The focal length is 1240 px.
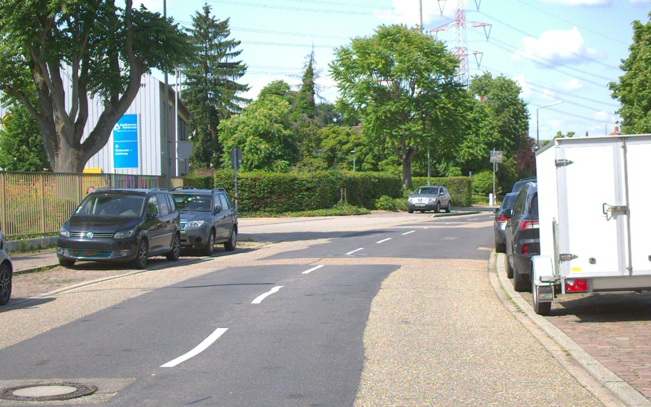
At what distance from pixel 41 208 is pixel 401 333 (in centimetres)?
1908

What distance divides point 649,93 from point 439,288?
66.4 feet

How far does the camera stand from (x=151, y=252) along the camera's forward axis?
1003 inches

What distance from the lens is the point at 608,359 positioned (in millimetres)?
11390

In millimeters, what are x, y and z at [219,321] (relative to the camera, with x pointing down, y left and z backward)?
(1370, 1243, -14478)

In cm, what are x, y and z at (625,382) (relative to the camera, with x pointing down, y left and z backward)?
(143, -241, -994)

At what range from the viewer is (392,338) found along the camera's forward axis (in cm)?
1269

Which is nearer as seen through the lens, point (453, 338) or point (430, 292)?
point (453, 338)

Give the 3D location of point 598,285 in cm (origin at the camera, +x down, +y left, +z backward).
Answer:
(91, -304, -1381)

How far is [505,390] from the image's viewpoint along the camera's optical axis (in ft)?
31.2

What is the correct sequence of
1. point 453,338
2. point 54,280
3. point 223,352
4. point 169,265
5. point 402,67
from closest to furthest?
1. point 223,352
2. point 453,338
3. point 54,280
4. point 169,265
5. point 402,67

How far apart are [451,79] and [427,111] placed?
268 cm

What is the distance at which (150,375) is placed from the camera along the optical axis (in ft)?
33.3

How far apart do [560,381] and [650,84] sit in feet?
95.0

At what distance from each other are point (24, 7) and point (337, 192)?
35.4 metres

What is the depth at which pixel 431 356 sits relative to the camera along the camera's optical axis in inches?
448

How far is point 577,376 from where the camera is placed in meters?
10.4

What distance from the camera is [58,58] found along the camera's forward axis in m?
34.5

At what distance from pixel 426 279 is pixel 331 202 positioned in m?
46.2

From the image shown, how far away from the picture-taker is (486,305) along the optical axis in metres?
16.8

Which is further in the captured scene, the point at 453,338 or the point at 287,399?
the point at 453,338

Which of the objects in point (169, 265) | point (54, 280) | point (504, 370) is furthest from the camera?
point (169, 265)

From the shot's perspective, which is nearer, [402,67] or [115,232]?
[115,232]
